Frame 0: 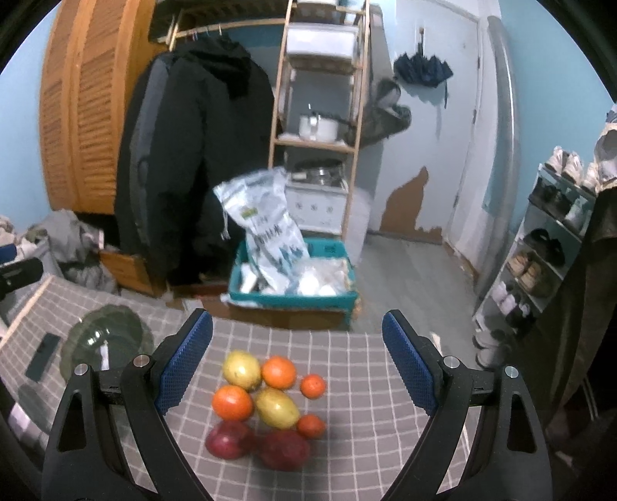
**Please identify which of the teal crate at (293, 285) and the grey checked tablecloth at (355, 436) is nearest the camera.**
grey checked tablecloth

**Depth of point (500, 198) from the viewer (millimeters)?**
1031

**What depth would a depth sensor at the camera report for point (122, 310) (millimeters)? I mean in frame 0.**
402

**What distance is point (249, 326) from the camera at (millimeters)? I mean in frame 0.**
465

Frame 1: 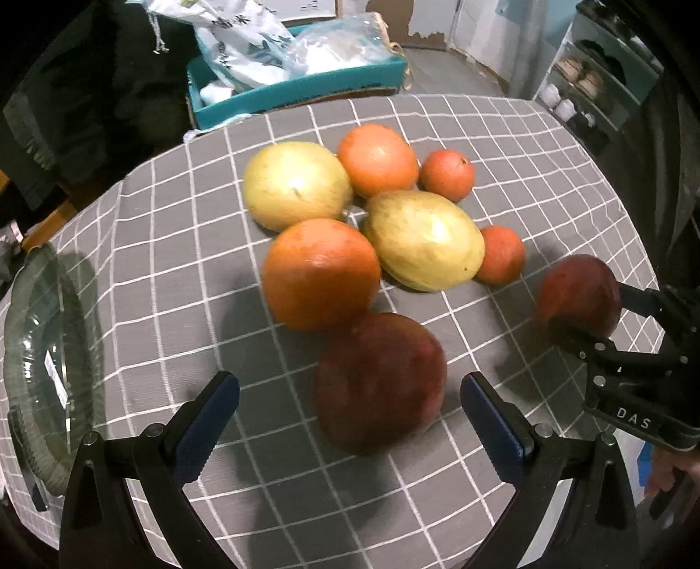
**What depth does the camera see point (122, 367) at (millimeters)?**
134

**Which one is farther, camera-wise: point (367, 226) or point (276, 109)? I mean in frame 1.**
point (276, 109)

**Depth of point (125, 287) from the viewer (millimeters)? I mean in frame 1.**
153

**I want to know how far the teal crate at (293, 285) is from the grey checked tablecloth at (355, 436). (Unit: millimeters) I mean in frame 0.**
431

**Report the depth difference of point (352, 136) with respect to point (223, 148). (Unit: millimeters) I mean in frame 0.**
205

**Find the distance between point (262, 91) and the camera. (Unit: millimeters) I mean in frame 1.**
277

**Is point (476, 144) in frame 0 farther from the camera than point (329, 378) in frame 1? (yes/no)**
yes

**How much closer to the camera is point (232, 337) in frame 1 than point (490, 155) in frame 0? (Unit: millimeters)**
973

